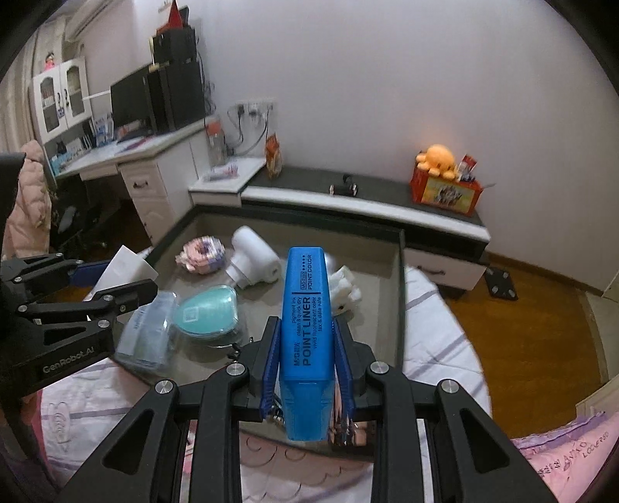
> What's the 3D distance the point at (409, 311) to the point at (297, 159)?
~1183mm
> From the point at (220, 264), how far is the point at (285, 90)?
~1109mm
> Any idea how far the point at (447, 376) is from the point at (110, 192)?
~2789mm
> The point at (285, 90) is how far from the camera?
~965mm
